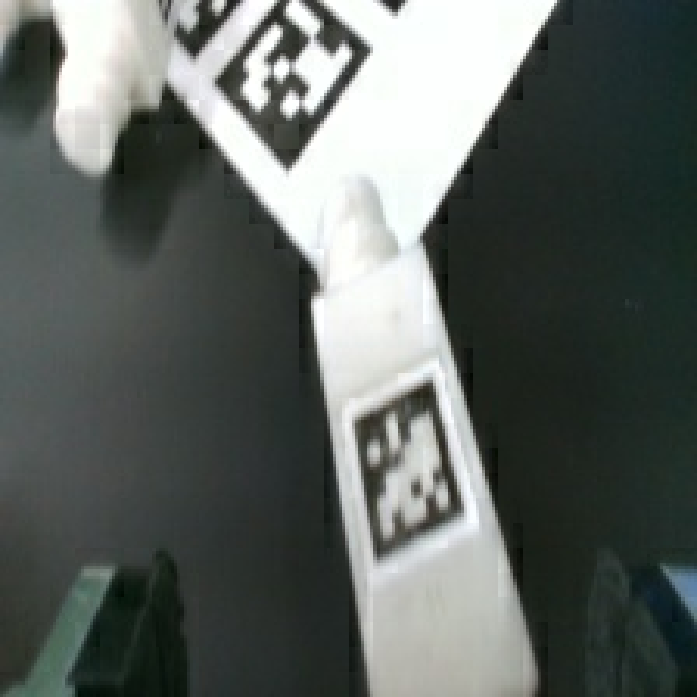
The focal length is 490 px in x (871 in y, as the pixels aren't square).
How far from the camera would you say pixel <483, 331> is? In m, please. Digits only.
0.152
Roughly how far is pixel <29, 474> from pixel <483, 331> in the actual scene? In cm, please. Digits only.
14.4
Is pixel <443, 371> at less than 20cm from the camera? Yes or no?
Yes.
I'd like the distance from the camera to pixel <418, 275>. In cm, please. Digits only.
12.3
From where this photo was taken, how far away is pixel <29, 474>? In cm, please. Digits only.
15.4
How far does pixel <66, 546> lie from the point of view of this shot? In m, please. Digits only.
0.145
